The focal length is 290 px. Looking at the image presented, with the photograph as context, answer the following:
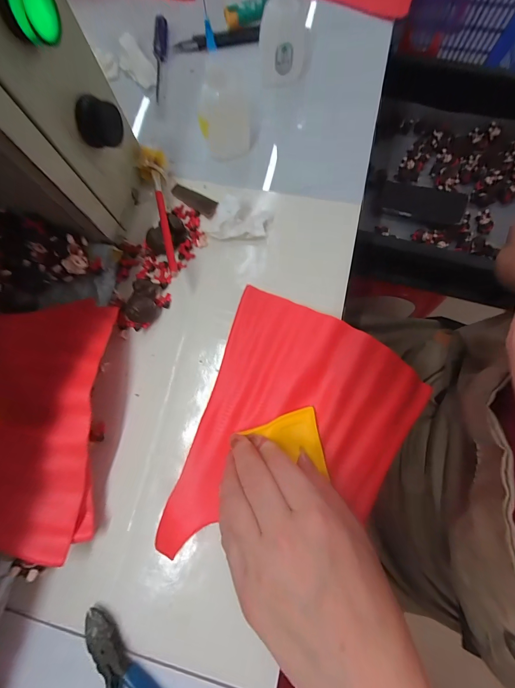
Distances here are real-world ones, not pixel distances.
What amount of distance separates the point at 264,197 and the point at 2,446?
0.297m

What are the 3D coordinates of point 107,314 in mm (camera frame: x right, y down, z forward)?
(-128, -25, 246)

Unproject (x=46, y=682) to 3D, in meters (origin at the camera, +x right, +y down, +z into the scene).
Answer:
(-0.153, 0.245, 0.211)

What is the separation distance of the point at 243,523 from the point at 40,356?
0.188 meters

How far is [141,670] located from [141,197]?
0.389 meters

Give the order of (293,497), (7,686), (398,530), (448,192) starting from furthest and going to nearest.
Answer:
1. (448,192)
2. (398,530)
3. (7,686)
4. (293,497)

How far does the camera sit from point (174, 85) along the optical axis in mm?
322

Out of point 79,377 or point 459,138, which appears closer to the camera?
point 79,377

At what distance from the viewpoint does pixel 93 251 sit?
0.263m

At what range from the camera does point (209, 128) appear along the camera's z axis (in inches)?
10.49

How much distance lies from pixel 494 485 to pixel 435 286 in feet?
1.577

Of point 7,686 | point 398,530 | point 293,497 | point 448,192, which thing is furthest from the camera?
point 448,192

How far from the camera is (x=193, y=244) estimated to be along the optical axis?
0.277 meters

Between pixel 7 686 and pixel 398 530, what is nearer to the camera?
pixel 7 686

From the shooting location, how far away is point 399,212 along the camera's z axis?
0.580m

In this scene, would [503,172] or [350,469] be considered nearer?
[350,469]

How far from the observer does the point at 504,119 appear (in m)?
0.584

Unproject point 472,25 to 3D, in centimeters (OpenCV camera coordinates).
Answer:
(70.1, -104.0, 94.5)

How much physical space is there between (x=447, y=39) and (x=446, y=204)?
3.108 feet

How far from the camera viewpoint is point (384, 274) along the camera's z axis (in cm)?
55.2

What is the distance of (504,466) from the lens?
0.457 feet

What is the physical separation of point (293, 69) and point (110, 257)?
0.895 feet

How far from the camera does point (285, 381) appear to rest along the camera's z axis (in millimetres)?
242
